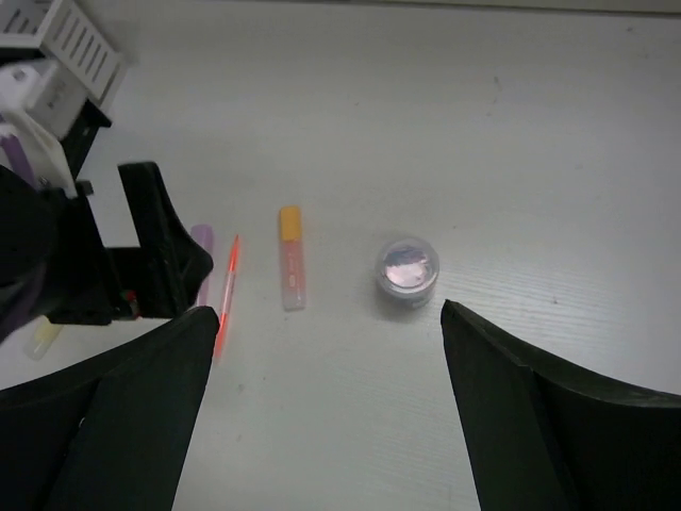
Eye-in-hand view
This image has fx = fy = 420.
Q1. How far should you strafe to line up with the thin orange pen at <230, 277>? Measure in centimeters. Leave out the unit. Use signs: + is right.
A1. -11.7

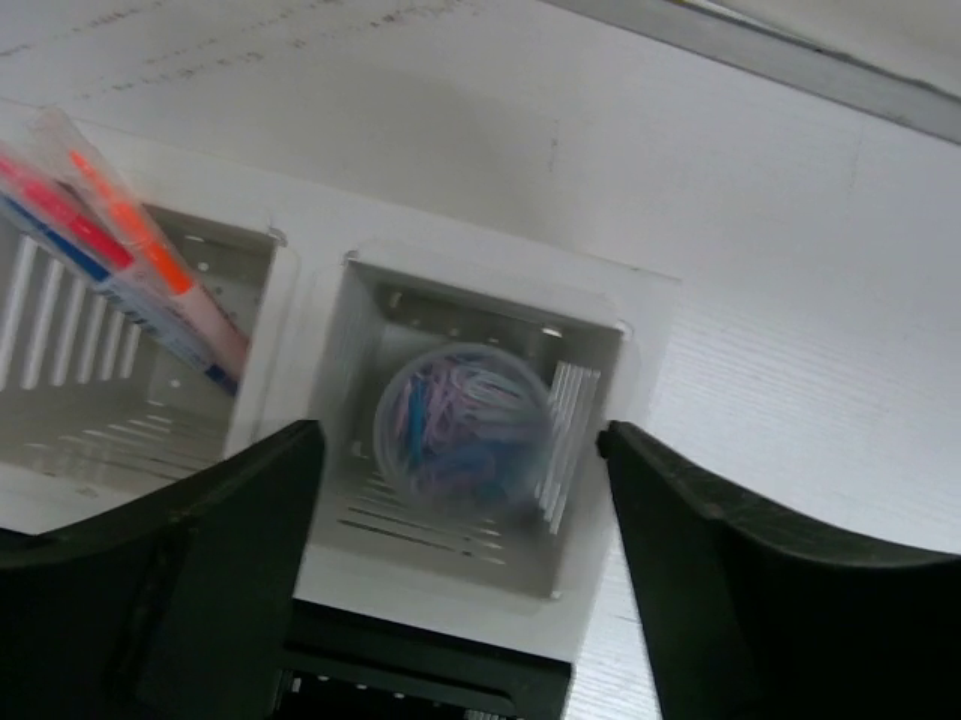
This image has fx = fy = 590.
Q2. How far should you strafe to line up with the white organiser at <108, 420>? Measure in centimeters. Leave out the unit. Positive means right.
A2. -13.0

